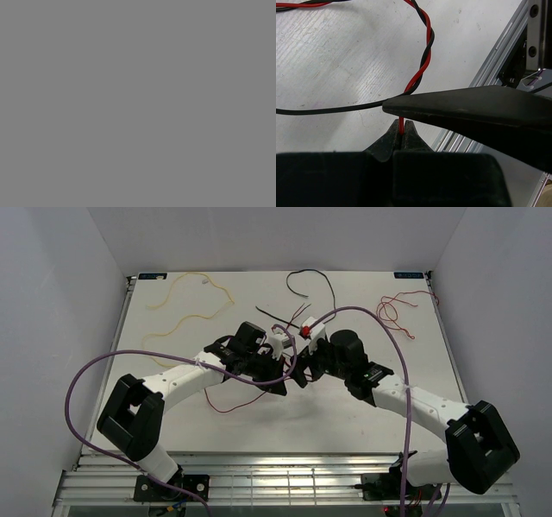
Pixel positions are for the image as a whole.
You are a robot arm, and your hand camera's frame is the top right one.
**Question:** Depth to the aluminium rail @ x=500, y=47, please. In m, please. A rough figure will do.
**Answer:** About 0.35 meters

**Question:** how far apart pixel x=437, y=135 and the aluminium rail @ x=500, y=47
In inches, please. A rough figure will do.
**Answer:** About 9 inches

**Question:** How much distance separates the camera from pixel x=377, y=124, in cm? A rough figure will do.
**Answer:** About 24 centimeters

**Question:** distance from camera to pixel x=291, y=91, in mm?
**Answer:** About 178 millimeters

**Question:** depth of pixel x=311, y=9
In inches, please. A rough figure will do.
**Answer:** About 7 inches

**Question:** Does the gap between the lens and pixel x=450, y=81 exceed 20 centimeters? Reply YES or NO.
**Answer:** YES

